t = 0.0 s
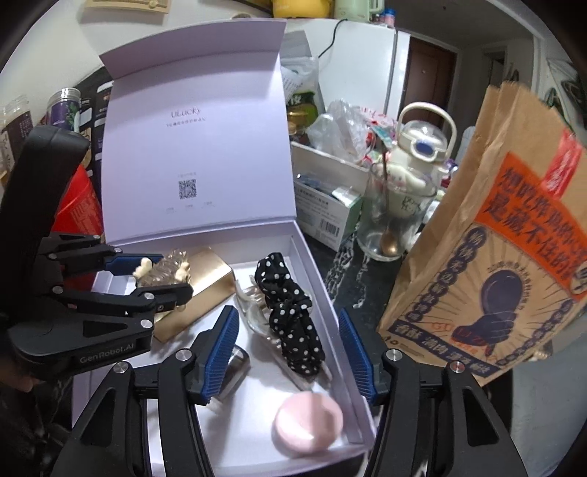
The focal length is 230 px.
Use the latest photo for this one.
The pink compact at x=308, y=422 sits 129 mm from the camera.
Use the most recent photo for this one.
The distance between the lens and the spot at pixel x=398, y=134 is 287 mm.
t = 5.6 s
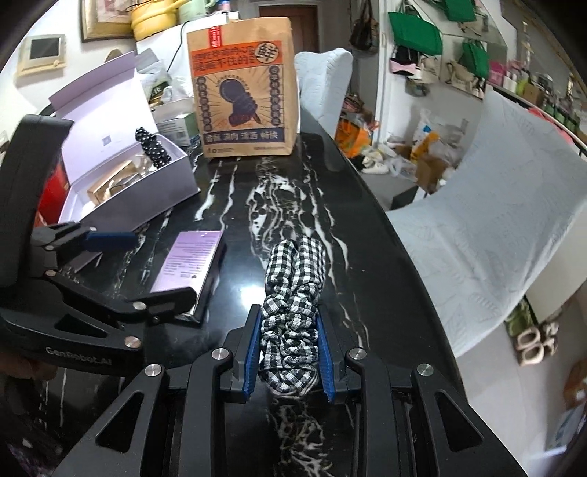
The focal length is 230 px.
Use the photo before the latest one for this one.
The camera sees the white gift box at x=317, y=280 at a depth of 191 mm.
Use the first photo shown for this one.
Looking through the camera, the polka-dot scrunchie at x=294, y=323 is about 140 mm away.
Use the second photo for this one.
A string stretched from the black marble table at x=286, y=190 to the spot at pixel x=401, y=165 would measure 1762 mm.
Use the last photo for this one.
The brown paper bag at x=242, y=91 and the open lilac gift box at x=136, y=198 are 214 mm apart.
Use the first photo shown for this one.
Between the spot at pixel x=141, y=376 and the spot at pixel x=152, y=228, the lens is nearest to the spot at pixel x=141, y=376.
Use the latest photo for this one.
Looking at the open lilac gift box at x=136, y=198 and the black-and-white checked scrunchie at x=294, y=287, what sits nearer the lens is the black-and-white checked scrunchie.
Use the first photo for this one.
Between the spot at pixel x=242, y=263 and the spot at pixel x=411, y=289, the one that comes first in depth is the spot at pixel x=411, y=289.
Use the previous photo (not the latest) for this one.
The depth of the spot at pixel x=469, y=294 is 118 mm.
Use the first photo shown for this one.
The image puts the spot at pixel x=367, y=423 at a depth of 106 mm.
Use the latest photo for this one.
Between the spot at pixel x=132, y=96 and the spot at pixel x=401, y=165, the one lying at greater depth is the spot at pixel x=401, y=165.
